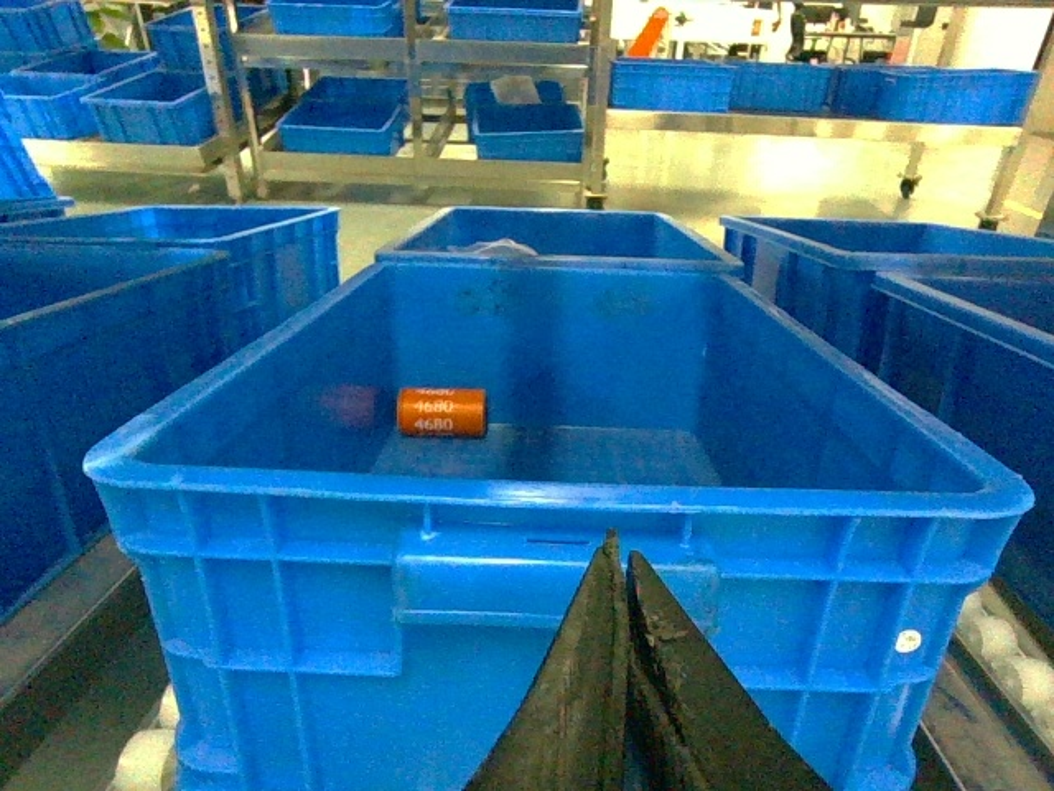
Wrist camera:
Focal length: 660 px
For a 2 cm opening, is the orange cap narrow enough?
Answer: Nope
How far away does the big blue bin seen at (382, 577) sit from the point where this was shot? Round it.
Answer: 22 cm
Let me know the length of the orange cap. Round it.
Answer: 8 cm
Work out how far the orange cap is from the camera's viewpoint. Round it.
Answer: 60 cm
